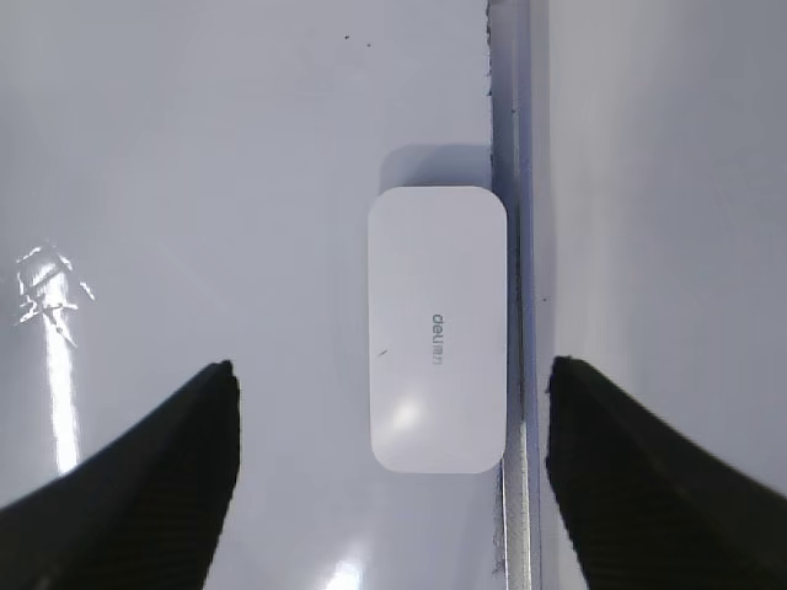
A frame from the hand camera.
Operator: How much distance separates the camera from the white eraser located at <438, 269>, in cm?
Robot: 28.0
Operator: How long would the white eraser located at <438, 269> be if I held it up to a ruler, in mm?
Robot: 136
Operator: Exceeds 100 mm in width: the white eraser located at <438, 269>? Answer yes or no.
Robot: No.
